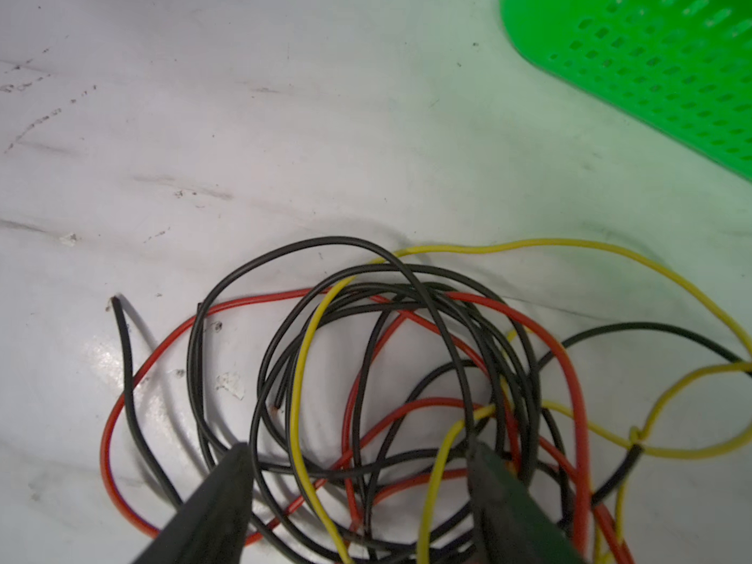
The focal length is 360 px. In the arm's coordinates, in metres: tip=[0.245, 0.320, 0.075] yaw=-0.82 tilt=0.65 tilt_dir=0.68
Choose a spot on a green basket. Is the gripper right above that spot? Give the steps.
Green basket: at (738, 49)
Where the gripper would land: (354, 421)
Gap right in the picture ≈ 0.121 m
Gap up in the picture ≈ 0.118 m
Picture right, in the arm's axes = (cos(yaw), sin(yaw)) = (cos(-0.82), sin(-0.82)) = (0.682, -0.731)
Picture up, in the arm's axes = (-sin(yaw), cos(yaw)) = (0.731, 0.682)
Move = gap right × picture right + gap up × picture up = 0.121 × (0.682, -0.731) + 0.118 × (0.731, 0.682) = (0.169, -0.008) m
Target = tip + move = (0.245, 0.320) + (0.169, -0.008) = (0.414, 0.312) m
Distance to move = √(0.169² + (-0.008)²) = 0.169 m
Lined up (within 0.02 m)? 0.169 ≥ 0.02, so no
